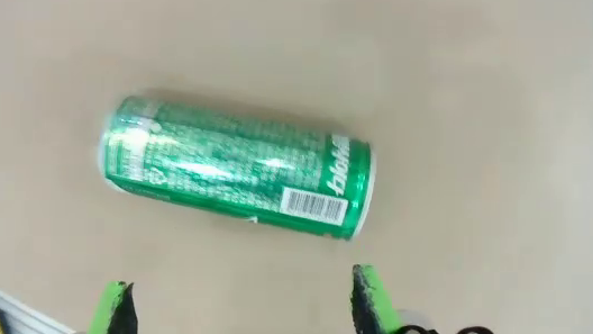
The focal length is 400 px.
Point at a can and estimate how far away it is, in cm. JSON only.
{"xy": [238, 168], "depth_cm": 18.4}
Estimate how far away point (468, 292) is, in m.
0.244
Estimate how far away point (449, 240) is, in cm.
23.2
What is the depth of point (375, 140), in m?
0.217
